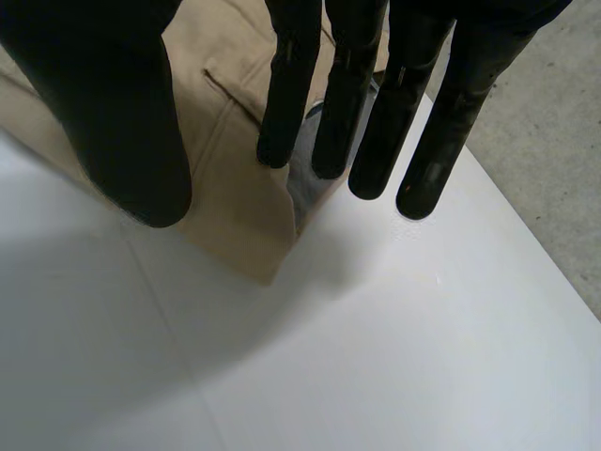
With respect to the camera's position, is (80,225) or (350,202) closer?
(80,225)

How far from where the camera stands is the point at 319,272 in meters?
0.31

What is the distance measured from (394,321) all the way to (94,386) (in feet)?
0.77

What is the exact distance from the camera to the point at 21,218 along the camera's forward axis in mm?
213

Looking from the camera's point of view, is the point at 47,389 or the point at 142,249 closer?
the point at 47,389

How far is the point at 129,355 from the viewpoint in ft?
0.70

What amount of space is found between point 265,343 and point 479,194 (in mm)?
378

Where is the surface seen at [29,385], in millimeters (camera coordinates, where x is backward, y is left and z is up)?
(-187, 136, -83)

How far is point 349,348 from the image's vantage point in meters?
0.29

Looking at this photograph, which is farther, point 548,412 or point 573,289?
point 573,289

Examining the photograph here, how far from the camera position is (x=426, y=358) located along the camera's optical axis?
1.070ft

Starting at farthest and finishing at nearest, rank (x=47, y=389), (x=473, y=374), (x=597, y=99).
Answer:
1. (x=597, y=99)
2. (x=473, y=374)
3. (x=47, y=389)

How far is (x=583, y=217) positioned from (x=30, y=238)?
1.951ft

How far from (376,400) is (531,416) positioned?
187 millimetres

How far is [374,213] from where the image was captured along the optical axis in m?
0.37

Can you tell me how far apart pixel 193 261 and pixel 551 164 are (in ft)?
1.60

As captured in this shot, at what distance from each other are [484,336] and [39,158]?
0.41 m

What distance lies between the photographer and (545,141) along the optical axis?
1.618ft

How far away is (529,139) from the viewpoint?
504mm

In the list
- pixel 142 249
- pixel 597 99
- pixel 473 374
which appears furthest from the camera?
pixel 597 99

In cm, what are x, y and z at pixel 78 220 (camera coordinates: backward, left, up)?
(-22.9, 13.7, 0.1)

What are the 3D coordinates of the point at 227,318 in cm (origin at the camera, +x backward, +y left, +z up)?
(-25.3, 4.7, -6.5)

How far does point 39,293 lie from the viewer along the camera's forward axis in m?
0.20
